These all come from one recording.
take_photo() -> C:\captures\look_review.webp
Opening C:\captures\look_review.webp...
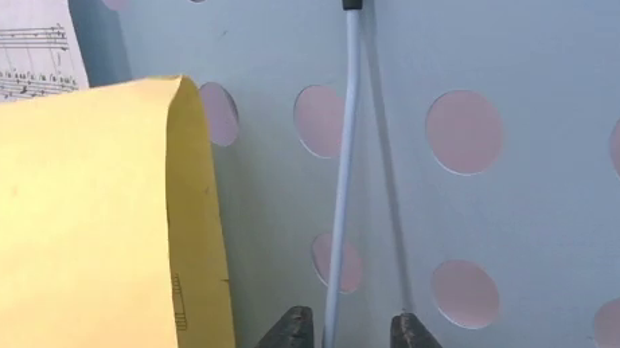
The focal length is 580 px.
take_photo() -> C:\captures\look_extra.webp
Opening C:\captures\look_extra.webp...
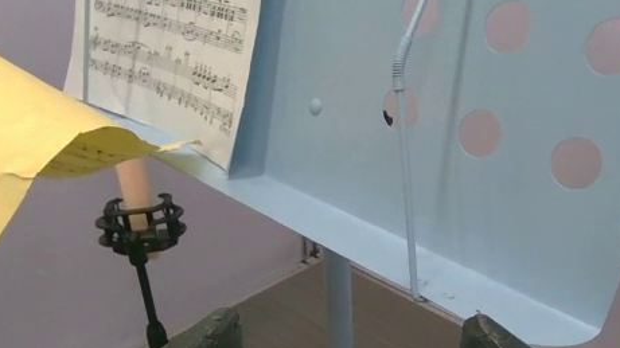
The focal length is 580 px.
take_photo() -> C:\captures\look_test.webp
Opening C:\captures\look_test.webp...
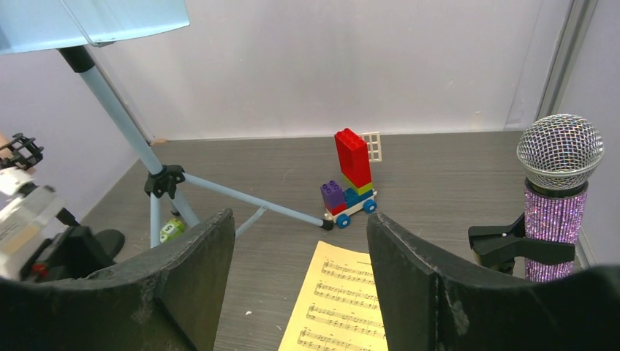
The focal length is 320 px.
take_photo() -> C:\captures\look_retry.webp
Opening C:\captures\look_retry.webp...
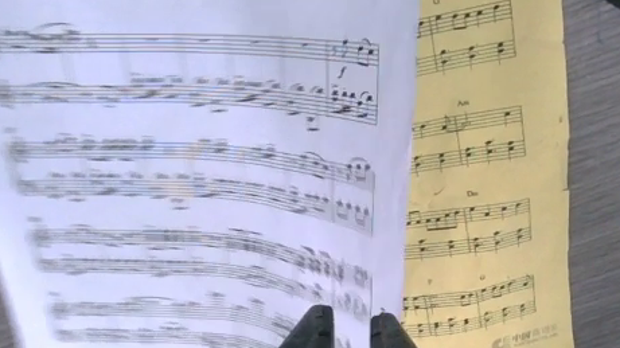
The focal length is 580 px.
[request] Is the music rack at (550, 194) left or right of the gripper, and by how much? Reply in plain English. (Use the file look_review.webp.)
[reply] To be in line with the music rack at (550, 194), the fingertips should slide 0.045m right.
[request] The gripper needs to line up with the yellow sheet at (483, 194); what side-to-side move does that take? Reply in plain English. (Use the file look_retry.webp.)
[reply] The arm's lateral step to align the jaws with the yellow sheet at (483, 194) is 0.058m right.
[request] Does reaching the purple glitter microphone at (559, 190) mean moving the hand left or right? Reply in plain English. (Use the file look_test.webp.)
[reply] To bring the tool in line with the purple glitter microphone at (559, 190), nudge it right.
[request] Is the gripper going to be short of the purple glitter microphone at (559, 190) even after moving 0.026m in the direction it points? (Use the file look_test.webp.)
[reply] Yes.
